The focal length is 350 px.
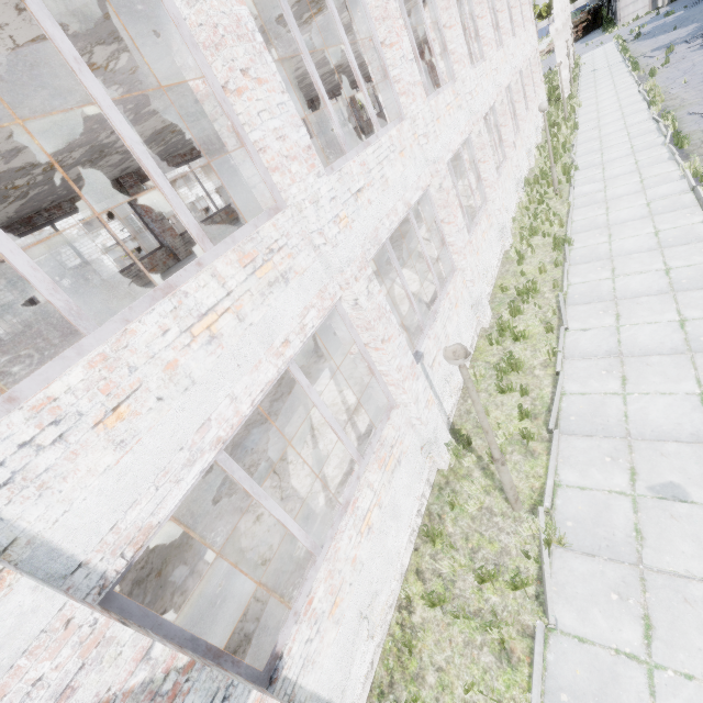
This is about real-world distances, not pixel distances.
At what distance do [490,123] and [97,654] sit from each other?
1624 cm

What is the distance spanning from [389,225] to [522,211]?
10.4 metres

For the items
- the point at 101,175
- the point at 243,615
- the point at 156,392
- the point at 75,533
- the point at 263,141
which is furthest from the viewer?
the point at 101,175

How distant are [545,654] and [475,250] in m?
8.58

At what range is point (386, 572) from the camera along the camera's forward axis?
5.22 meters

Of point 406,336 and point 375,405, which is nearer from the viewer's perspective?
point 375,405

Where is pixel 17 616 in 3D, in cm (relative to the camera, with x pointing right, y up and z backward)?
(-187, -148, -197)

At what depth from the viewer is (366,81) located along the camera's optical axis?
25.8m

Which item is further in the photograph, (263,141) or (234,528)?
(234,528)

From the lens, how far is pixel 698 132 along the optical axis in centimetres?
1284

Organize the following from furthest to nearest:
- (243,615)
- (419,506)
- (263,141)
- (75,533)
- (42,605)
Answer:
(419,506), (243,615), (263,141), (75,533), (42,605)

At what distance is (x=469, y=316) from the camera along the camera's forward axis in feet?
29.6

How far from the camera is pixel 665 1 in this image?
4034 centimetres

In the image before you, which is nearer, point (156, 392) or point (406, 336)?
point (156, 392)

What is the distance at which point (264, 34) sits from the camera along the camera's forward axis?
697 cm

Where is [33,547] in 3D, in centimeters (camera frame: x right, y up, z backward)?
(-198, -122, -219)

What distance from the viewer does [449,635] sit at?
4.78m

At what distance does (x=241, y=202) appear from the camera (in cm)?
1614

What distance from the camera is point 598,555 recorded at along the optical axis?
4723 millimetres

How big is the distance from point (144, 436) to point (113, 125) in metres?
2.53

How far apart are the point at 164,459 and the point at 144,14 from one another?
522 cm

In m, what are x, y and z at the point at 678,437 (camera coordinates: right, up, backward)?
(5.01, -1.32, -5.39)

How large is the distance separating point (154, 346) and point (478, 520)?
5483 millimetres
